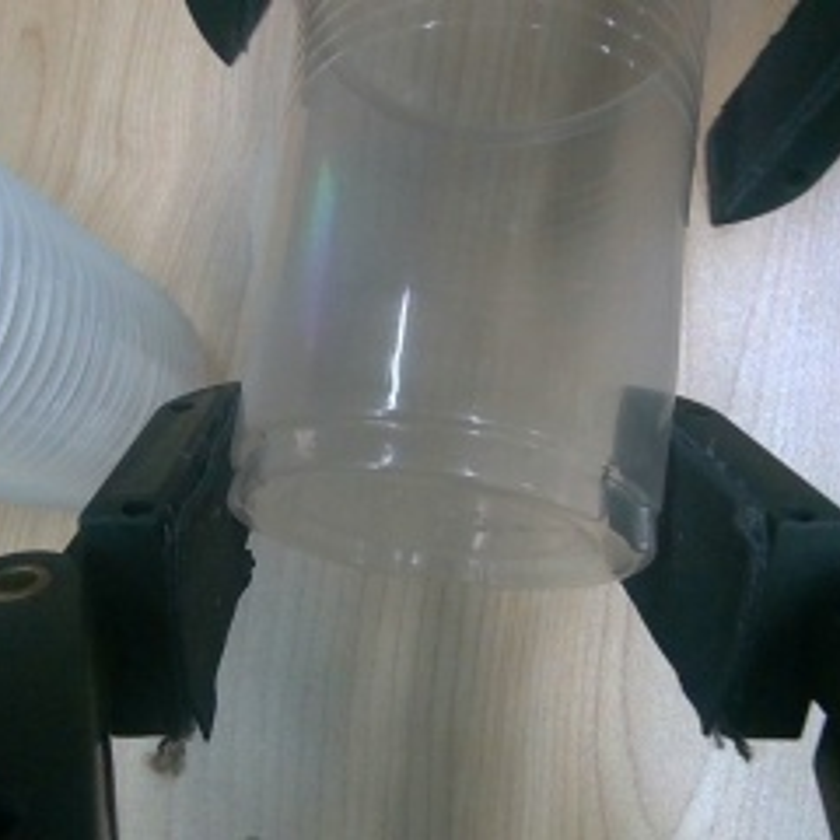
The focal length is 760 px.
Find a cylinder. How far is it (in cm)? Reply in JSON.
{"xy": [460, 330], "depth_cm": 7.7}
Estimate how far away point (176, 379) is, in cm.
20.2
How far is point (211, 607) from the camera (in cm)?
8.7
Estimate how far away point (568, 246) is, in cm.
8.0
